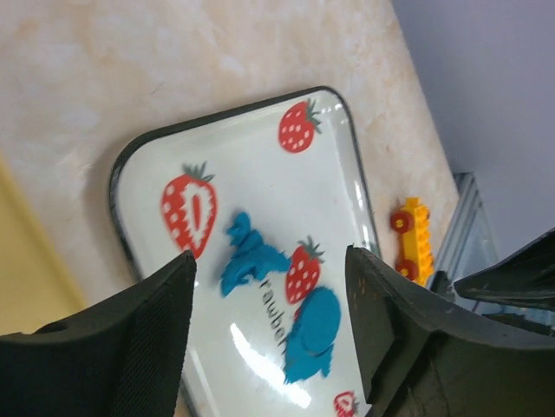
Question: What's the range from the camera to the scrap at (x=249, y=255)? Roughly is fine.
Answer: ~0.30 metres.

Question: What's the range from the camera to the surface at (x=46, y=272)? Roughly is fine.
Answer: ~0.20 metres.

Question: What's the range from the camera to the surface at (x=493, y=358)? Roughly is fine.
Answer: ~0.05 metres.

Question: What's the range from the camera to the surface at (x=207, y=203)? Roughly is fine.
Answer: ~0.28 metres.

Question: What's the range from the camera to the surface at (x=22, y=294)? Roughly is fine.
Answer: ~0.19 metres.

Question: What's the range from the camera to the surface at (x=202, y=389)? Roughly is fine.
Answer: ~0.27 metres.

